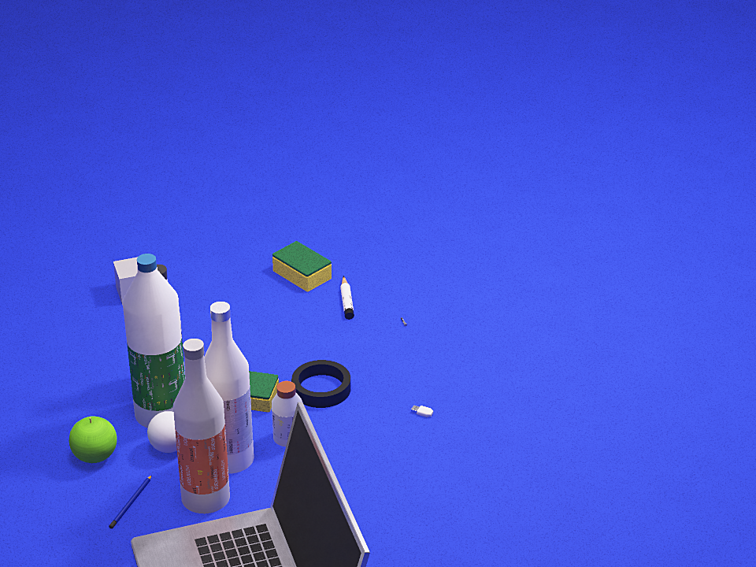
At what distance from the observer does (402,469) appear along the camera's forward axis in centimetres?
276.4

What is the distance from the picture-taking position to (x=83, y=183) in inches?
136.36

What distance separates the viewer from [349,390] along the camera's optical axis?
2913mm

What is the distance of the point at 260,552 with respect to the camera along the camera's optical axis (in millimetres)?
2595

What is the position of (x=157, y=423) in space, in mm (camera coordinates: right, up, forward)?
(-353, -223, 2764)

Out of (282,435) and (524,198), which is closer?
(282,435)

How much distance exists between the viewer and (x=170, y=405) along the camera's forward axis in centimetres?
282.3

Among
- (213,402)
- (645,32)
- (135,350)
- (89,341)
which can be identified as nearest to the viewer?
(213,402)

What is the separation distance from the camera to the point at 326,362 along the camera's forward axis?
295.1 centimetres

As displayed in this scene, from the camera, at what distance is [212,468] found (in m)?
2.634

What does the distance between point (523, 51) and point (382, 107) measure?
16.04 inches

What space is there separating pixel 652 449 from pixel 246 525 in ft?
2.209

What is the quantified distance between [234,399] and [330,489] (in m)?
0.302

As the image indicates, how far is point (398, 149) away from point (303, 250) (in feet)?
1.531

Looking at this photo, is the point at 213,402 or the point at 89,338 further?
the point at 89,338

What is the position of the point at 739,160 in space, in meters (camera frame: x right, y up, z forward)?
(0.738, 0.252, 3.531)

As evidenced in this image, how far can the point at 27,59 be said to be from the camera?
3891 mm
